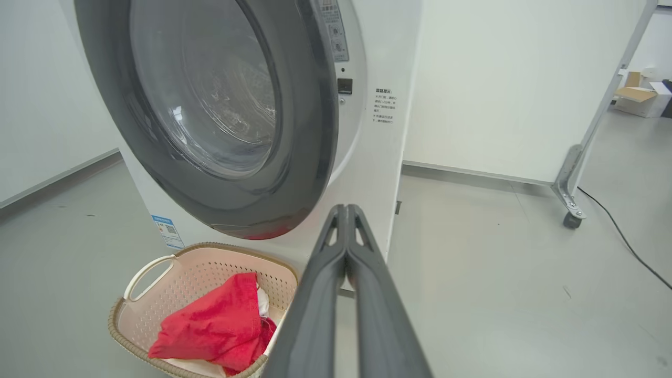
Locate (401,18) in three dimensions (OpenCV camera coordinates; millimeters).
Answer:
(78, -224, 293)

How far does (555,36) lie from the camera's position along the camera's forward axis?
0.688 m

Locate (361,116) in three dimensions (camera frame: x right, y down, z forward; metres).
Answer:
(0.039, -0.134, 0.371)

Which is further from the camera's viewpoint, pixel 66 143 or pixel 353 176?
pixel 66 143

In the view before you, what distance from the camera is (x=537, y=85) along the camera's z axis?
0.766 meters

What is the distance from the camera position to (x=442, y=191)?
1015mm

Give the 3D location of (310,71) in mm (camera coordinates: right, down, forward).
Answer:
(-25, -140, 259)

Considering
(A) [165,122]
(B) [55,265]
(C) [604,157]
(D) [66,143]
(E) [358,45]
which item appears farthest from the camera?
(C) [604,157]

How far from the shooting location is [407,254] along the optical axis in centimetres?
72.8

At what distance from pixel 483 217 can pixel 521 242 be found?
0.142m

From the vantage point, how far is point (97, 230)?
0.787m

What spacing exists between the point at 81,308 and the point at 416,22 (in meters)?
0.848

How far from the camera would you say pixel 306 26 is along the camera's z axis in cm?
23.8

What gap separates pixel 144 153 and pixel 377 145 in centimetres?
42.2

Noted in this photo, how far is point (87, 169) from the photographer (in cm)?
114.9

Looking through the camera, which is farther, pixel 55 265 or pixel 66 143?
pixel 66 143

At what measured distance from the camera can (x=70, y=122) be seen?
2.951ft

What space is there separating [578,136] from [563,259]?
0.422 metres

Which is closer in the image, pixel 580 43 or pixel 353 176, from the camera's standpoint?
pixel 353 176

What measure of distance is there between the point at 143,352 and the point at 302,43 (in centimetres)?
46.3

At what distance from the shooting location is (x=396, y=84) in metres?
0.331

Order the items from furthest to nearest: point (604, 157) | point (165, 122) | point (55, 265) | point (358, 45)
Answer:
point (604, 157) → point (55, 265) → point (165, 122) → point (358, 45)

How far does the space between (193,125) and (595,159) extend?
1.800m
